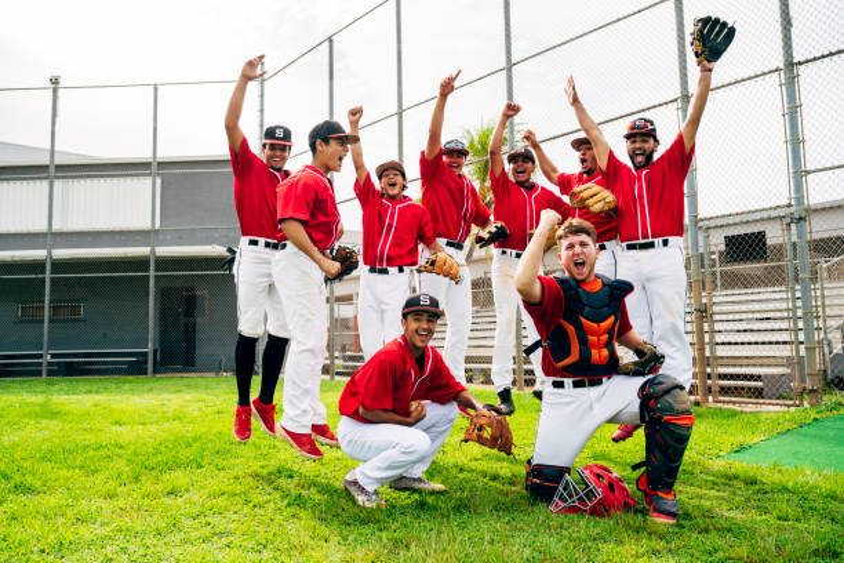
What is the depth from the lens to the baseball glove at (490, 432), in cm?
360.2
